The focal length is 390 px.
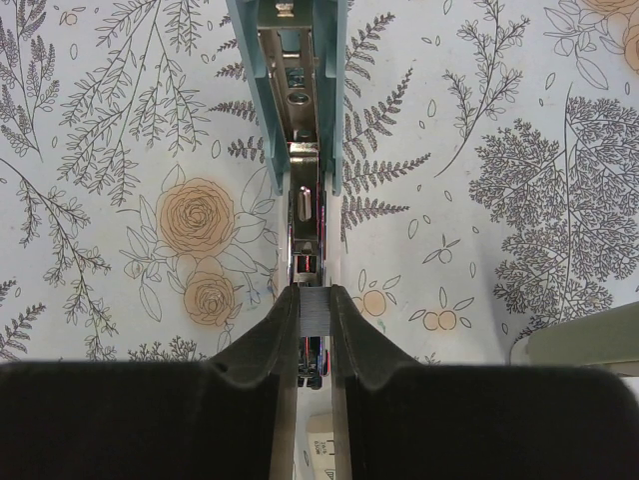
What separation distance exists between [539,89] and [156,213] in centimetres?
20.0

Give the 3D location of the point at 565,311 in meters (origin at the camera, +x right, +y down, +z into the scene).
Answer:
(0.120, 0.033, 0.190)

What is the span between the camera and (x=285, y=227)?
0.193 meters

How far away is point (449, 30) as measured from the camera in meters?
0.192

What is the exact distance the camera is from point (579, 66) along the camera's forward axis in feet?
0.622

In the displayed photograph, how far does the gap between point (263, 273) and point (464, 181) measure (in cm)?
10.9

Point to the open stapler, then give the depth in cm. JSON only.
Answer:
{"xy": [306, 199], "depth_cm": 15.5}

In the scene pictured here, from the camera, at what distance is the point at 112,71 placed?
198 mm

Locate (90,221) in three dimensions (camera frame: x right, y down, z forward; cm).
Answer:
(-11.7, -1.2, 19.8)

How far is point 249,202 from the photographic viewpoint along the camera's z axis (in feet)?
0.641

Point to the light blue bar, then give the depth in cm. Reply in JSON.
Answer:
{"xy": [270, 124], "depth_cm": 13.0}

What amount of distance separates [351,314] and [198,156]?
12.7 centimetres

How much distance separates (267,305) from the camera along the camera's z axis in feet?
0.640

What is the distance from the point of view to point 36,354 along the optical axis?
0.199 metres

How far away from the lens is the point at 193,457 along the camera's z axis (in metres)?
0.031

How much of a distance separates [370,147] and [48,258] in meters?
0.173

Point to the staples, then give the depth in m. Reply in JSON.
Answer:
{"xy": [316, 313], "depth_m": 0.149}
